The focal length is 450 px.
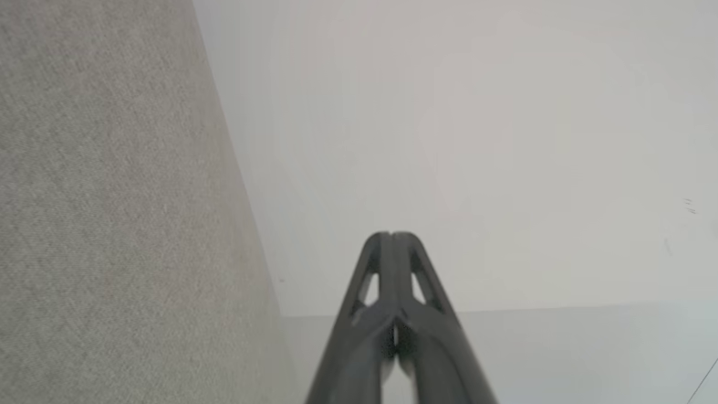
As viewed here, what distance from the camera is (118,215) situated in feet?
0.790

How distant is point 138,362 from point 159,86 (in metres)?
0.164

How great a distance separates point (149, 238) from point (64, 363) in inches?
3.25

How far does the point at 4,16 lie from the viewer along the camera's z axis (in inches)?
6.82

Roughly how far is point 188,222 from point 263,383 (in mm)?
252

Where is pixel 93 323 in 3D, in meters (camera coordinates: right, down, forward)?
(-0.125, 0.057, 0.222)

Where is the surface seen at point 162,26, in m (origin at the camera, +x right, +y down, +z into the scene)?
(-0.131, -0.117, 0.300)

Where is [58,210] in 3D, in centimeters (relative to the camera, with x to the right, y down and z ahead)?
(-12.8, 0.3, 20.0)

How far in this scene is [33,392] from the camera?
0.617 ft

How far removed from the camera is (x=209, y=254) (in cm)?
35.9

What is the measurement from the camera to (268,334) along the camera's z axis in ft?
1.728

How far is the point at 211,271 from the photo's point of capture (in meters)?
0.362

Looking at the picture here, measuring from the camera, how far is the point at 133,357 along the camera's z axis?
253 mm

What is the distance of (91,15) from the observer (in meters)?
0.225

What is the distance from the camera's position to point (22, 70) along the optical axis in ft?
0.596

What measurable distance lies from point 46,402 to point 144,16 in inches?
8.37
